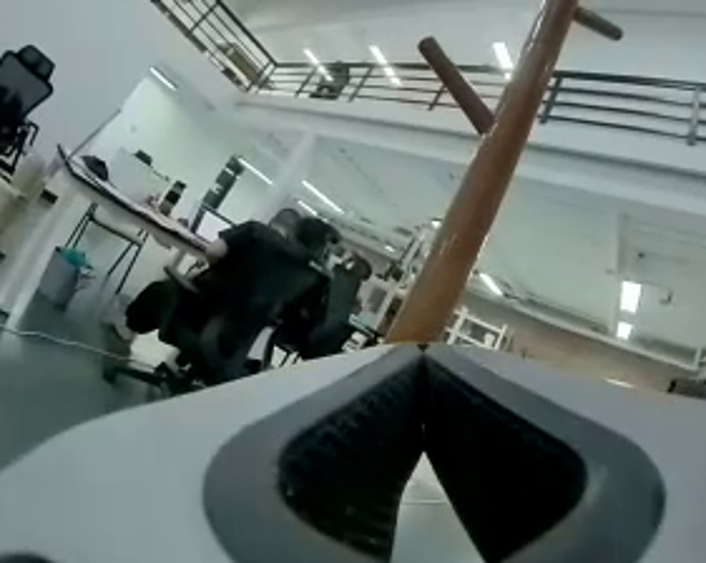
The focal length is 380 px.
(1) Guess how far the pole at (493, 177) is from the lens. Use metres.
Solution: 0.2
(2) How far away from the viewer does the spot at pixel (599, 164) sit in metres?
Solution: 2.5
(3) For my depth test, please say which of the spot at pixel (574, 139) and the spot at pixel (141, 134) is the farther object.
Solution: spot at pixel (141, 134)
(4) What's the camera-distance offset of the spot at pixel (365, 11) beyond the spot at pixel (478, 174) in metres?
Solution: 5.7
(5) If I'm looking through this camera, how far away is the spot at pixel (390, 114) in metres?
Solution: 3.8
